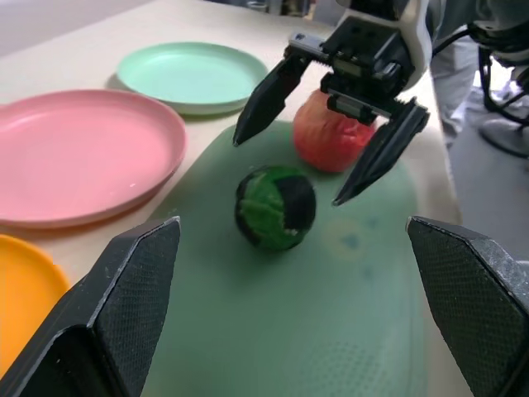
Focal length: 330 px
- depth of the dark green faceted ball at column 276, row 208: 21 cm
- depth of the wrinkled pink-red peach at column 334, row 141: 28 cm
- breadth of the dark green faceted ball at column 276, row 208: 6 cm
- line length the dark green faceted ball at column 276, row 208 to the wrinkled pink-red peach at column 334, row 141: 11 cm
